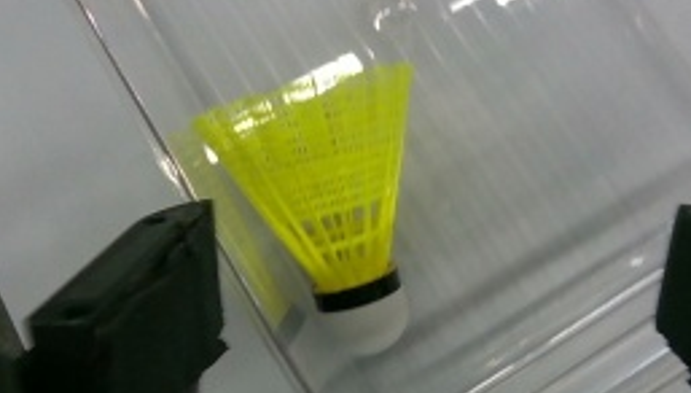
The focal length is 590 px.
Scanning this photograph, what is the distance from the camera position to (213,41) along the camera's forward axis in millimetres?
213

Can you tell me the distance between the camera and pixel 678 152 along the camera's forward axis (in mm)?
194

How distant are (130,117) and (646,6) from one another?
0.187 metres

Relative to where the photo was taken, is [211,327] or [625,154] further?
[625,154]

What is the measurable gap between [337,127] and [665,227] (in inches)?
4.56

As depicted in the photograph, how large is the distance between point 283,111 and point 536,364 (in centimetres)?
11.9

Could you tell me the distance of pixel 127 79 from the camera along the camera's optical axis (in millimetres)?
214

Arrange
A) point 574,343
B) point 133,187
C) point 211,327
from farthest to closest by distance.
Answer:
point 133,187, point 574,343, point 211,327

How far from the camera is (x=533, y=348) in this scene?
188 mm

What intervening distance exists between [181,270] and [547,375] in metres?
0.144

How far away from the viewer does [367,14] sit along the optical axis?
0.210 metres

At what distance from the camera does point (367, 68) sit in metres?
0.207

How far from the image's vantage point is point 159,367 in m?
0.079

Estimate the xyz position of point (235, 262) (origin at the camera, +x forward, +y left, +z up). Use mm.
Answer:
(201, 37, -22)

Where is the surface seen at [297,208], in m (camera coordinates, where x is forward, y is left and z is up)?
(0.182, 0.015, -0.004)

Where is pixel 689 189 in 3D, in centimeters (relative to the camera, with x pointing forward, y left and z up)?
(19.1, -11.8, 0.2)

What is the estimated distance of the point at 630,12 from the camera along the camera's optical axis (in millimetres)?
202

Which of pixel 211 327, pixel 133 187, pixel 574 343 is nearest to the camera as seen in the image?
pixel 211 327

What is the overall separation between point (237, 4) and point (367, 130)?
7.0 cm

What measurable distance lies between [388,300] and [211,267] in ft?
0.288

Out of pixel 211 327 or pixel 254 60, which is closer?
pixel 211 327

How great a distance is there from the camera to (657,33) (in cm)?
20.0
